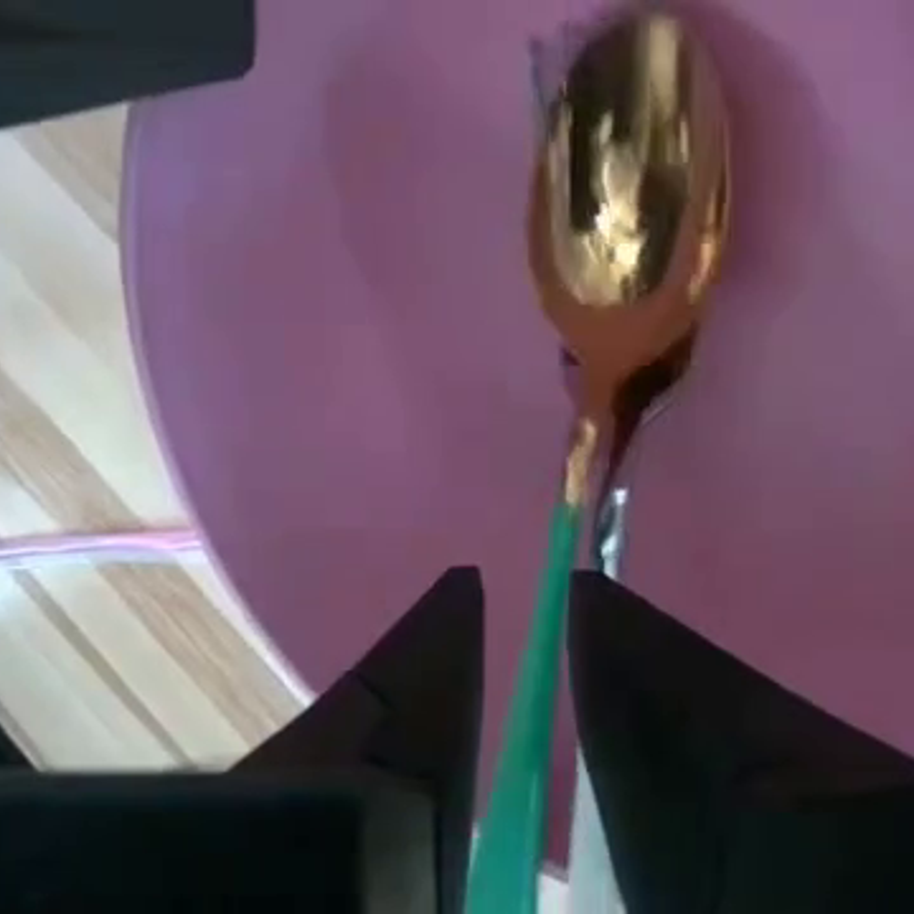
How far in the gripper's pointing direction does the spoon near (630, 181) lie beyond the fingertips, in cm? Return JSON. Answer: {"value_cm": 3.5}
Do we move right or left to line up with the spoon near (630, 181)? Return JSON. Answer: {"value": "right"}
